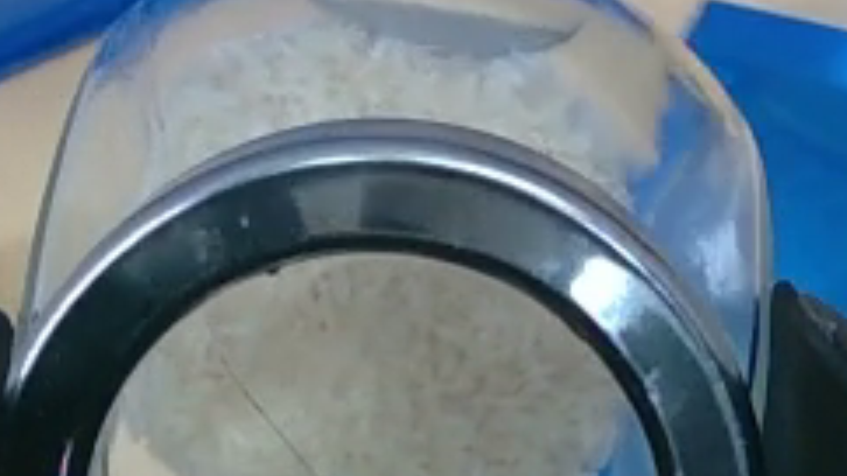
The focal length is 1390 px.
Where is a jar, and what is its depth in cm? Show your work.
Position in the image: (379, 428)
Opposite edges: (13, 397), (755, 407)
Span in the image = √((755 - 13)² + (407 - 397)²) = 742 px
Real span ≈ 6.2 cm
Depth = focal length × real span / span in the image = 1390 × 6.2 / 742 = 11.6 cm
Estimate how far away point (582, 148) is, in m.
0.124
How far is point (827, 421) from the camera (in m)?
0.118
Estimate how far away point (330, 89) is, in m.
0.123
